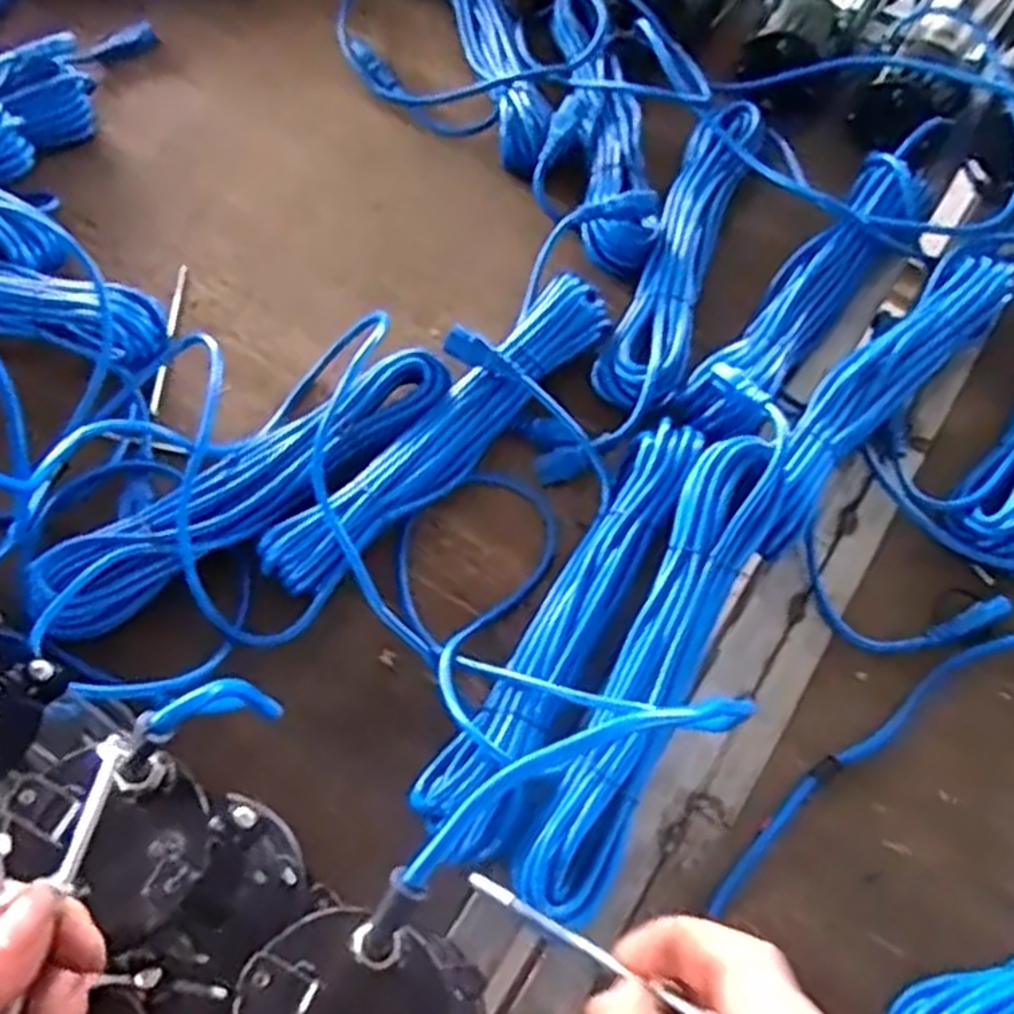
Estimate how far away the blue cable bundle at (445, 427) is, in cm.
72.0
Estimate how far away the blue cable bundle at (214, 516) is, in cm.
68.6
